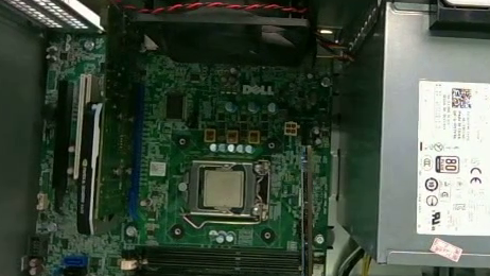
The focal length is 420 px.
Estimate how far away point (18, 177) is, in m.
0.331
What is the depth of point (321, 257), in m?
0.349
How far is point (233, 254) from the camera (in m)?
0.346
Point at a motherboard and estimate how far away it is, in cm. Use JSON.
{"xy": [179, 167], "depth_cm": 35.3}
